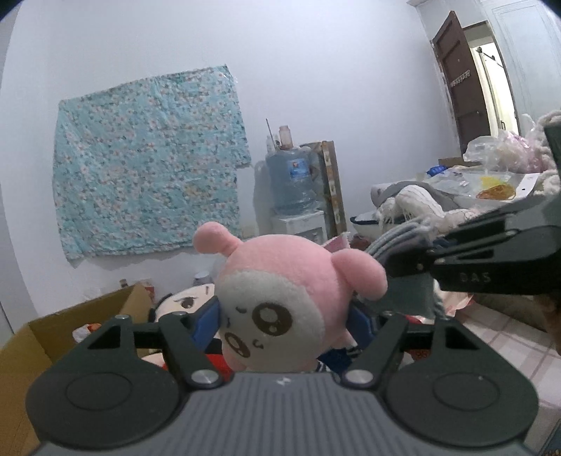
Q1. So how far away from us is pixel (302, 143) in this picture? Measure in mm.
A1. 1759 millimeters

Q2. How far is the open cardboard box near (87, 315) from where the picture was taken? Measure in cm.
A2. 31.1 centimeters

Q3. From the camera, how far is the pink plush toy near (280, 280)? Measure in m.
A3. 0.107 meters

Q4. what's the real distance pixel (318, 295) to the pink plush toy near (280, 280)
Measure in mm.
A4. 17 millimeters

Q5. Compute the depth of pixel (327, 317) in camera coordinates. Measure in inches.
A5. 4.0 inches

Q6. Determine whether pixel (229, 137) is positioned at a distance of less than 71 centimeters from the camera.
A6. no

